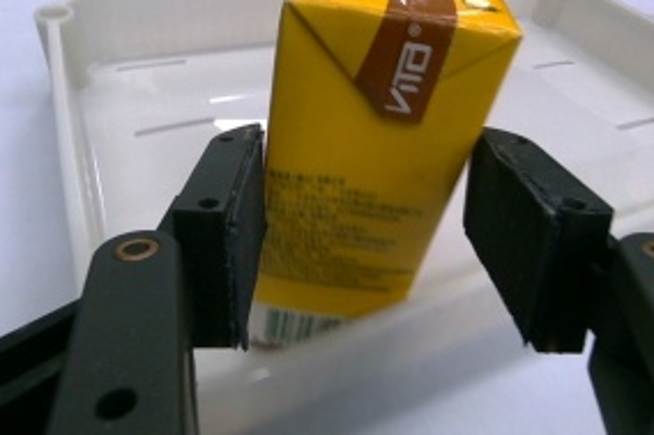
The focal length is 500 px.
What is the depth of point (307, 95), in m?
0.089
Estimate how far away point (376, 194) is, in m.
0.101
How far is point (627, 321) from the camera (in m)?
0.064
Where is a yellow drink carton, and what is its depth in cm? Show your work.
Pixel: (378, 113)
Edges: (268, 120), (471, 152)
Size in the image = sqrt((471 - 268)^2 + (152 - 120)^2) = 206 px
True size ≈ 3.9 cm
Distance = focal length * true size / size in the image = 500 * 3.9 / 206 = 9.5 cm
